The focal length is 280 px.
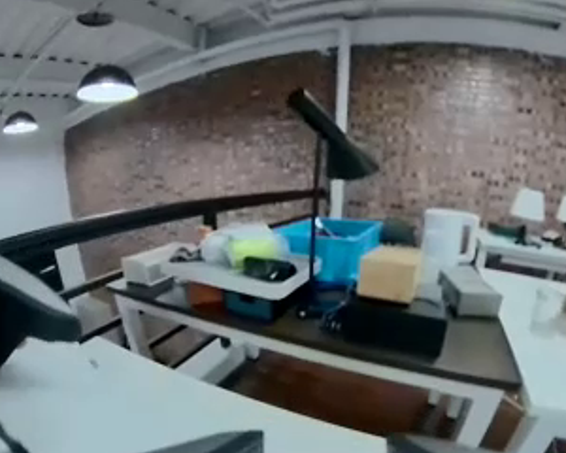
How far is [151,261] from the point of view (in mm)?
910

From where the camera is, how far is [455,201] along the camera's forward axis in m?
2.256

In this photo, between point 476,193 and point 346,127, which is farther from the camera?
point 346,127

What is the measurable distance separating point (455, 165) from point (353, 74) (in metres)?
1.241

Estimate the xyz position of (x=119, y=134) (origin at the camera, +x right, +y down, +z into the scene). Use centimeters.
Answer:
(-256.6, -152.2, 437.6)

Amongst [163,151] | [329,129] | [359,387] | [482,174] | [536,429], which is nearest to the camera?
[536,429]

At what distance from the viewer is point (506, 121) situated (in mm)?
1976

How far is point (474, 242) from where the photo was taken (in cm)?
87.9

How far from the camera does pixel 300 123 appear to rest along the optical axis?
289.8cm

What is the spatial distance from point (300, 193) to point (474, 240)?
1.613 metres

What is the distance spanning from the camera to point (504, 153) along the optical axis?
201.3cm

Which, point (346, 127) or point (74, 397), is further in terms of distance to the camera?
point (346, 127)

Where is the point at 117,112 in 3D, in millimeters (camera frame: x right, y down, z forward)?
(-2600, -1886, 4339)

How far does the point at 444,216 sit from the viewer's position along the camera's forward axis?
917 mm

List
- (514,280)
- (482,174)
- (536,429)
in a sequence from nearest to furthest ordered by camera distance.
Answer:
(536,429) < (514,280) < (482,174)

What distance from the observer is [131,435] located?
0.983 feet

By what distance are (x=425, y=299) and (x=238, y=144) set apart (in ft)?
10.026

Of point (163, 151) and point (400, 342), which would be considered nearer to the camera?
point (400, 342)

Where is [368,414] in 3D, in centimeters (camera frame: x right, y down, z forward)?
(41.2, 91.1, 114.8)

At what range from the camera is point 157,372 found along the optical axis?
0.434m

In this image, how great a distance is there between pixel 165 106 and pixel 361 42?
2.597 m

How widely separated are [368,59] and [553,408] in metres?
2.899

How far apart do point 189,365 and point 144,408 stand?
1248mm
